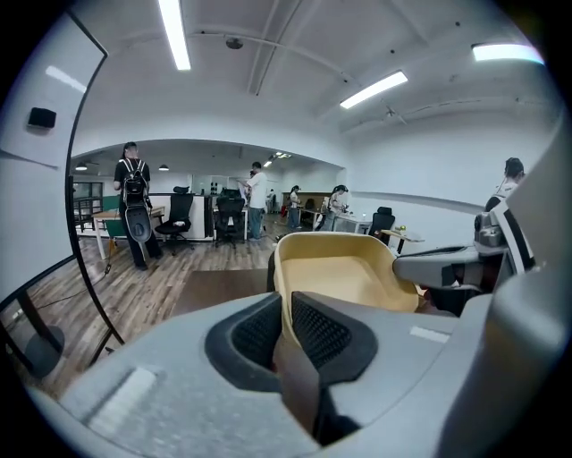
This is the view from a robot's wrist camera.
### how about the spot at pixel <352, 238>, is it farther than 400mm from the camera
no

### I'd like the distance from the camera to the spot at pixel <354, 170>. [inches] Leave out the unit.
130.7

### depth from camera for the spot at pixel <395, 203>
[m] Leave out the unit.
2.445

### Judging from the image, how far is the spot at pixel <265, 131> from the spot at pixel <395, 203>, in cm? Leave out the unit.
324.7

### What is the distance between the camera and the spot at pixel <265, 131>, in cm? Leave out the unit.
256.2

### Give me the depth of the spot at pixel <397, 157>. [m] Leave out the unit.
2.181

